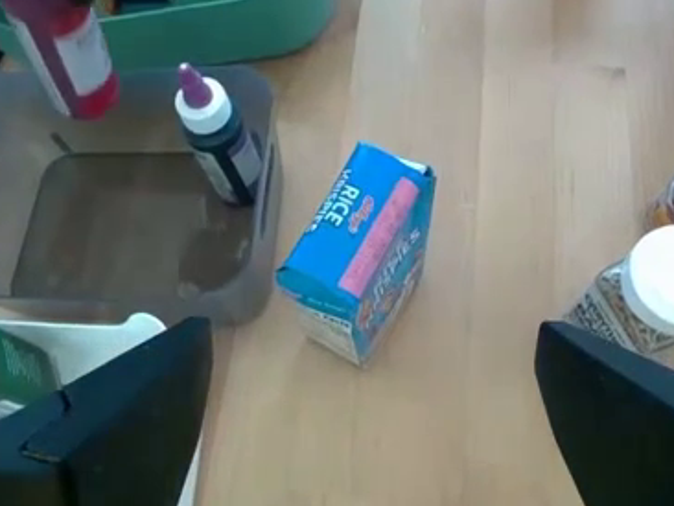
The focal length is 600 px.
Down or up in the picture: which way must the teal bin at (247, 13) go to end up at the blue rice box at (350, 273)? down
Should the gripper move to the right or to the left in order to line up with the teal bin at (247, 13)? left
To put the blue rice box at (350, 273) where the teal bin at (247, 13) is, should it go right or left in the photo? left
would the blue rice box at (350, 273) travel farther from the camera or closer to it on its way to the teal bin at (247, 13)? farther
